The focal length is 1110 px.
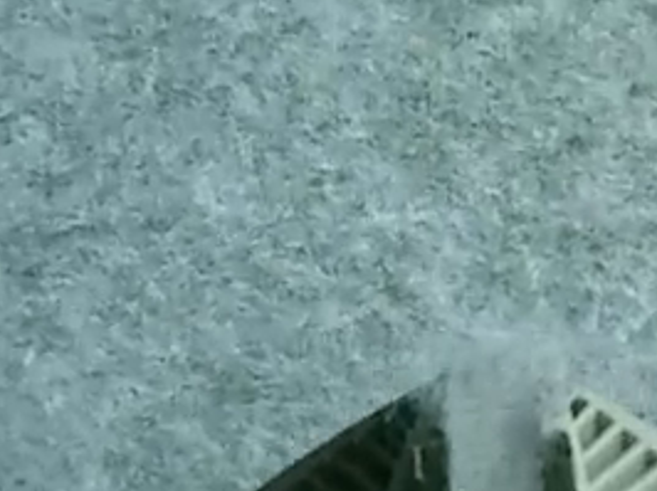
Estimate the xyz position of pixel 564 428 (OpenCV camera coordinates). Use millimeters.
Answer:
(27, 21, 126)

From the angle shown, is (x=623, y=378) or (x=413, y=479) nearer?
(x=413, y=479)

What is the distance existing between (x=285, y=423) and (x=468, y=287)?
3.2 centimetres

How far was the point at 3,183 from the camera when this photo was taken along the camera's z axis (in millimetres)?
167

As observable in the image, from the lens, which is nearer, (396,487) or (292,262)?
(396,487)

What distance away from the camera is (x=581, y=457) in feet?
0.385

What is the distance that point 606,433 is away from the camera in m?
0.121

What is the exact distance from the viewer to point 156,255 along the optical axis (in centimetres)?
16.1

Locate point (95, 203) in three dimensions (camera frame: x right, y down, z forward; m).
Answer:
(-0.032, -0.006, 0.164)

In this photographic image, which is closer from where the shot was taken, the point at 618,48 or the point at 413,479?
the point at 413,479

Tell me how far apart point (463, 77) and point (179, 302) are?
0.166ft

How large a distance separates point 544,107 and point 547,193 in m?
0.012

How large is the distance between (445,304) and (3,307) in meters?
0.063

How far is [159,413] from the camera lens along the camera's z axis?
161mm

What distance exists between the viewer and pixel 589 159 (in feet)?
0.488

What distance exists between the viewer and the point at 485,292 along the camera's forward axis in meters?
0.151

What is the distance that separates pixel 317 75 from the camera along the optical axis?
6.19 inches

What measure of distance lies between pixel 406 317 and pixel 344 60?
0.037 meters

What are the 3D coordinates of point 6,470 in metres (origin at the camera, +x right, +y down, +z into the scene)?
(-0.045, 0.032, 0.166)

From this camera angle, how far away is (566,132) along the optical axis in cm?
14.9

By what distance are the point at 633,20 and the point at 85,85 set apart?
77mm
